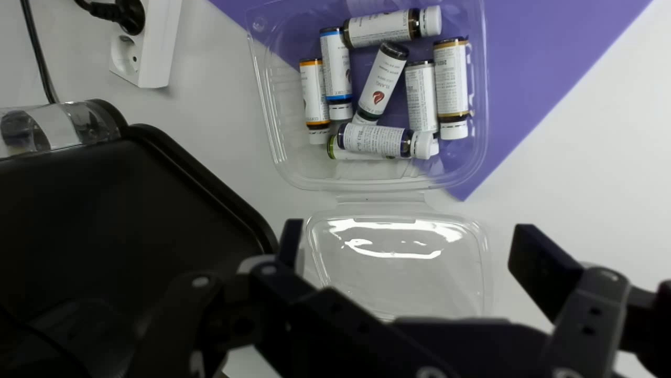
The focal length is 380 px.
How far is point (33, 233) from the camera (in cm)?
31.2
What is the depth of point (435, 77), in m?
0.31
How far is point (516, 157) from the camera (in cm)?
32.5
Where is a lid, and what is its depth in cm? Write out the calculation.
Location: (399, 255)
Endpoints: (315, 264), (486, 256)
Apparent size = √((486 − 315)² + (264 − 256)²) = 171 px
Actual size ≈ 18.3 cm
Distance from the camera = focal length × actual size / apparent size = 380 × 18.3 / 171 = 40.7 cm
